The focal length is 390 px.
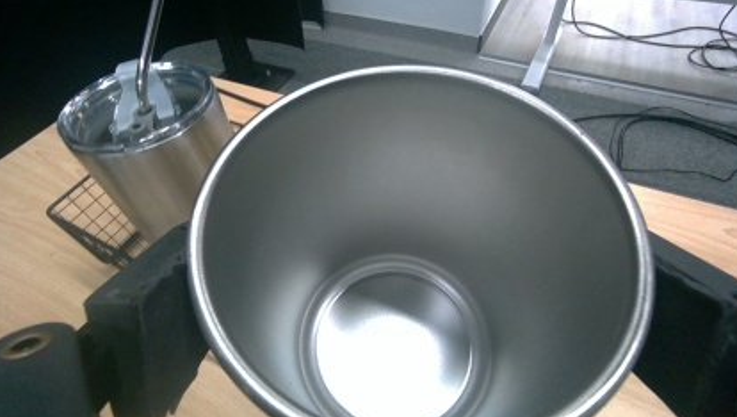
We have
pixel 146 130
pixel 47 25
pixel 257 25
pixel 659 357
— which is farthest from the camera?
pixel 257 25

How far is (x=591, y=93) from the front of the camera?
58.86 inches

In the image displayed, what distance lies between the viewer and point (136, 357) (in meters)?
0.060

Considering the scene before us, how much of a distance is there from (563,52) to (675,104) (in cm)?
48.3

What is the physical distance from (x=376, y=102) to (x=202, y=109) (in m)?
0.160

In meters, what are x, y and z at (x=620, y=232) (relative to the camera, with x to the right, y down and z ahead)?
(0.048, 0.005, 0.073)

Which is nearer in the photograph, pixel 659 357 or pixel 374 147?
pixel 659 357

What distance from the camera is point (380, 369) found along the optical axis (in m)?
0.101

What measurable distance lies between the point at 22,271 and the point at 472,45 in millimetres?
1735

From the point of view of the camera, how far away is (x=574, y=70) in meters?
1.596

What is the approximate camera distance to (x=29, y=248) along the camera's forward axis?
1.213ft

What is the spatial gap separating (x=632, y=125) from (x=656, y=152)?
0.458ft

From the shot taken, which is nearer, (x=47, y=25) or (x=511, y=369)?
(x=511, y=369)

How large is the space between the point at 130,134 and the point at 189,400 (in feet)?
0.622

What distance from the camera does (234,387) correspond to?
278mm

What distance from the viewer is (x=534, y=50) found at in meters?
1.698

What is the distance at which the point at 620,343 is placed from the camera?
2.49 inches

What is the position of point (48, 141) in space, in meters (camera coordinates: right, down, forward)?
(-0.394, -0.082, 0.473)

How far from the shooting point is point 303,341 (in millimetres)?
101

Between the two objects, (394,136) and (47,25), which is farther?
(47,25)

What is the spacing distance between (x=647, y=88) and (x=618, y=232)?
182.6 centimetres

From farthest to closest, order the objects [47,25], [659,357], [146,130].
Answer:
[47,25] → [146,130] → [659,357]

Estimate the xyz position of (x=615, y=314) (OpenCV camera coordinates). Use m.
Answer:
(0.045, 0.019, 0.069)
